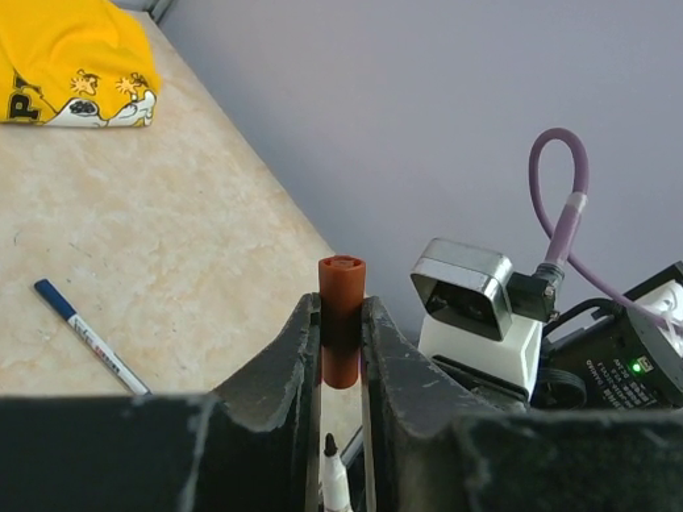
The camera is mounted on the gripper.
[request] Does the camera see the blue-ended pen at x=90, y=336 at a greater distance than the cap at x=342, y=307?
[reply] Yes
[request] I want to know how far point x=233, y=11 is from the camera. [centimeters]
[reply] About 82.3 centimeters
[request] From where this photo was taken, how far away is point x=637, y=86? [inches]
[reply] About 24.4 inches
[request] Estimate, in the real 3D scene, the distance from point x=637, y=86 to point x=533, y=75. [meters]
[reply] About 0.123 meters
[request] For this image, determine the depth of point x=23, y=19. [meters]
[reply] About 0.542 meters
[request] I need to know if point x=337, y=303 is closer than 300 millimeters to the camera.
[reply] Yes
